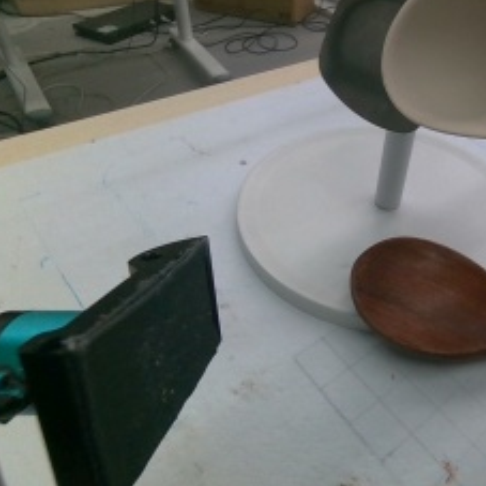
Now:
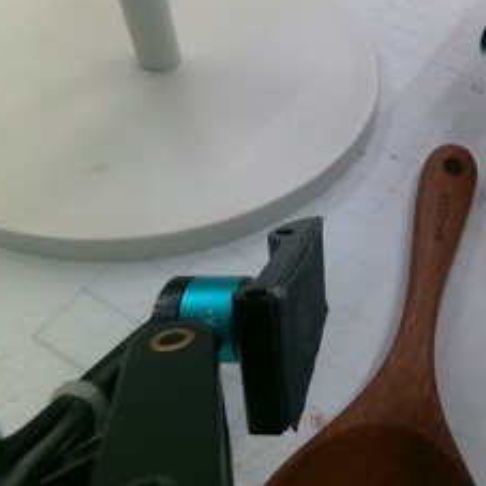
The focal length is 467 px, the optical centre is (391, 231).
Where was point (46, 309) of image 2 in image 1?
[301, 343]
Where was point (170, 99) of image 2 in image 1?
[390, 230]
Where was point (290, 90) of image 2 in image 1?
[466, 240]
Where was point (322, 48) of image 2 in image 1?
out of view
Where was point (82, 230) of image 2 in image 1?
[332, 302]
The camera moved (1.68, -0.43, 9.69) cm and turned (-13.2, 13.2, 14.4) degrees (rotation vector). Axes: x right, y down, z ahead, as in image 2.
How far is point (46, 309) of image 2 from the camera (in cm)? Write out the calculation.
Match in image 1: (301, 343)
Lens distortion: too large to triangulate
Estimated depth ≈ 15.4 cm
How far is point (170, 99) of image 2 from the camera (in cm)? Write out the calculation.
Match in image 1: (390, 230)
Lens distortion: small
Corrected for the turn = (390, 230) rotated by (13.2, -13.2, -14.4) degrees = (265, 134)
Disparity in x = 265 - 170 = 95 px
Pixels from centre = 265 - 391 = -126 px
Depth = (focal length · move right - pixels from centre · move ahead) / disparity = (467 · 1.68 - (-126) · 9.69) / 95 = (784.56 - (-1220.94)) / 95 = 2005.5 / 95 = 21.1 cm
